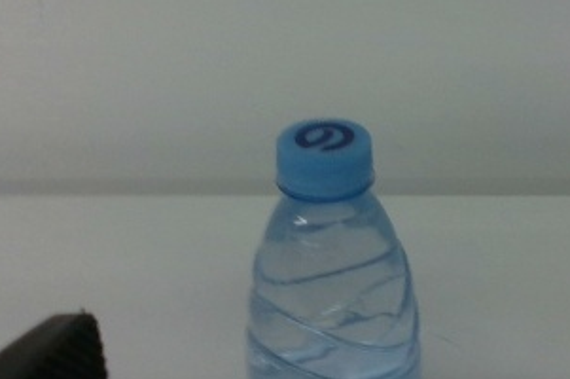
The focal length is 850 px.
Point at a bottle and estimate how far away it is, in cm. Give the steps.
Position in the image: (332, 334)
Opposite edges: (249, 307), (415, 307)
Size in pixels = 415 - 249 = 166 px
True size ≈ 5.7 cm
Depth = focal length × true size / size in pixels = 850 × 5.7 / 166 = 29.2 cm
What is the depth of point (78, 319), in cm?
11.7
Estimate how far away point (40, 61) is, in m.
0.556
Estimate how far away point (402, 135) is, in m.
0.576
